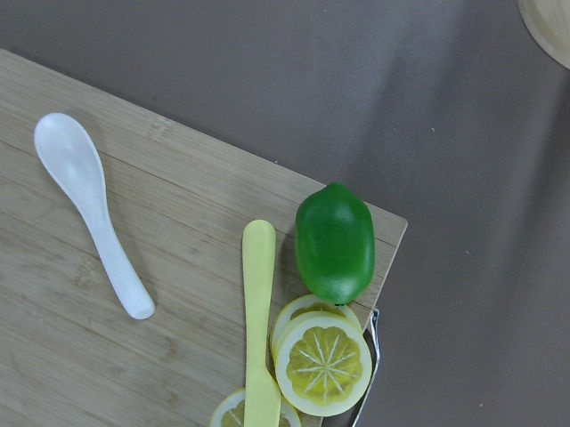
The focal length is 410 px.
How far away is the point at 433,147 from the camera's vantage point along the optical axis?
301mm

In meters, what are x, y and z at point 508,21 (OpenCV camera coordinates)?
(0.170, -0.146, 0.315)

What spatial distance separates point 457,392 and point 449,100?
0.207 meters

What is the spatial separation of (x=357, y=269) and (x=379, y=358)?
0.087 metres

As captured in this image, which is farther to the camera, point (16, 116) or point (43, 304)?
point (16, 116)

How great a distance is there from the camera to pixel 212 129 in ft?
1.009

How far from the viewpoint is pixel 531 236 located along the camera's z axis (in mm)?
289

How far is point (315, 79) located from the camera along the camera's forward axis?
0.312m

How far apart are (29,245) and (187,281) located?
11.3cm

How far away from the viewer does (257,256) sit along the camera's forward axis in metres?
0.269

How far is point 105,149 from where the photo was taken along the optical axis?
29.2 centimetres

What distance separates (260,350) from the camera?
259mm

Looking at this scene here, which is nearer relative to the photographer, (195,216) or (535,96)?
(195,216)

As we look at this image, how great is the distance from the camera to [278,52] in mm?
316

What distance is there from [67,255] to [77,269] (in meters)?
0.012

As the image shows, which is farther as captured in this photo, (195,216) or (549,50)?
(549,50)

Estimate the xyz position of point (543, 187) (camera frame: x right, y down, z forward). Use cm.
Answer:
(18.4, -1.8, 29.4)

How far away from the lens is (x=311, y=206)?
0.789 feet

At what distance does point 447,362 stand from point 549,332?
73 millimetres

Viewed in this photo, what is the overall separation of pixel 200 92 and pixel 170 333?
6.91 inches

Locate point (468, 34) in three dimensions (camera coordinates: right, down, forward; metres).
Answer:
(0.139, -0.136, 0.314)
